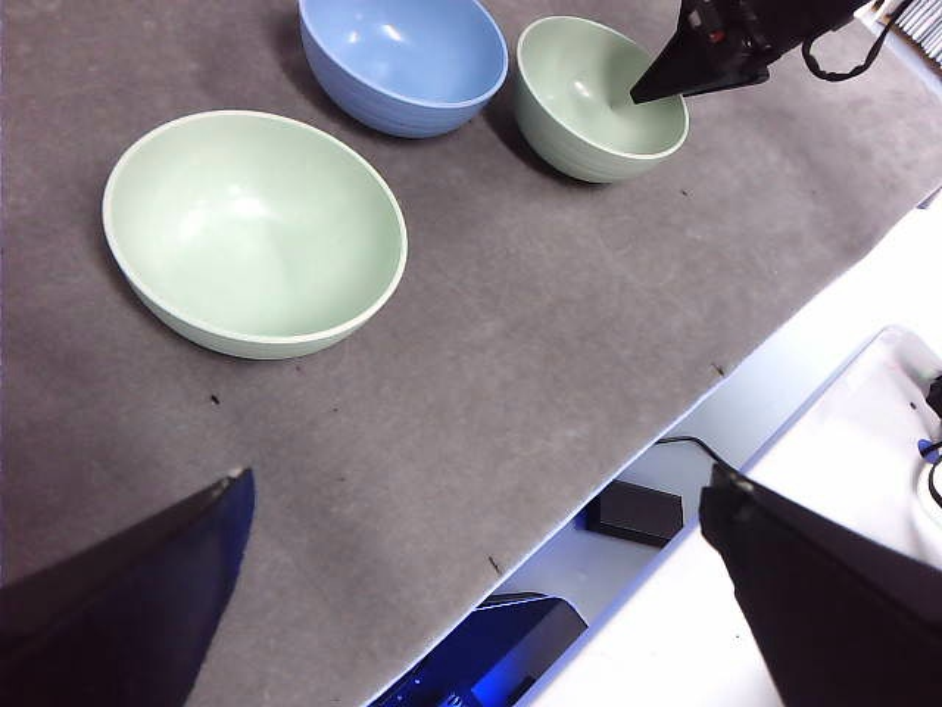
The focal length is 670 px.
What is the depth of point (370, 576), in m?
0.310
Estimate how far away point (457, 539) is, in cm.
33.3
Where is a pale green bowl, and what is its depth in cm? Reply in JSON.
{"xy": [256, 234], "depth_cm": 37.0}
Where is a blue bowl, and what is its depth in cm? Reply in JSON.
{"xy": [409, 67], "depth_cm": 48.9}
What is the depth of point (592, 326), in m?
0.437
